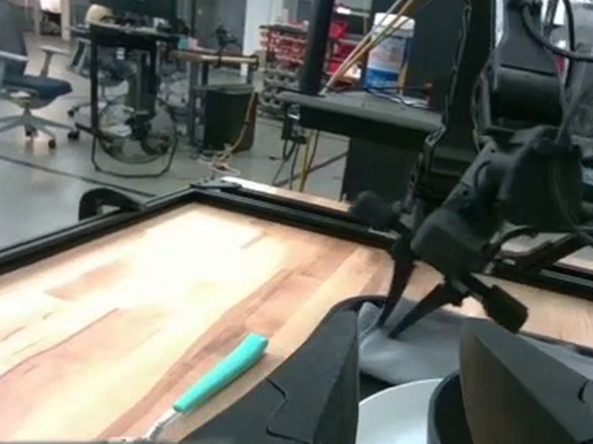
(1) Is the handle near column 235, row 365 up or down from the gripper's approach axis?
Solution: down
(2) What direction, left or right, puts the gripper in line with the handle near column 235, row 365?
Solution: left
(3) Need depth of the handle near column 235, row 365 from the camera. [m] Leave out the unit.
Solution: 0.414
